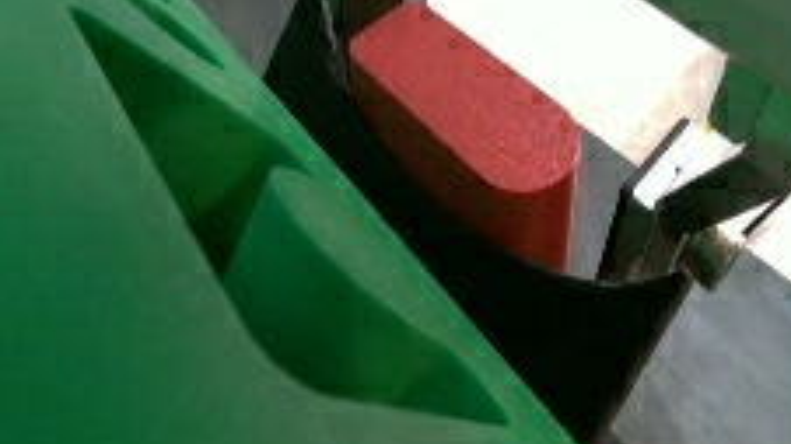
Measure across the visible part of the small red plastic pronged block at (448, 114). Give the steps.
Actual size ~ 6.3 cm
Opposite edges: (353, 41), (571, 210)
Size in the image = sqrt((571 - 353)**2 + (210 - 41)**2) = 276 px
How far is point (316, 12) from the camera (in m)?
0.136
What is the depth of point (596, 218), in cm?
42.0
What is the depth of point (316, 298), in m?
0.067
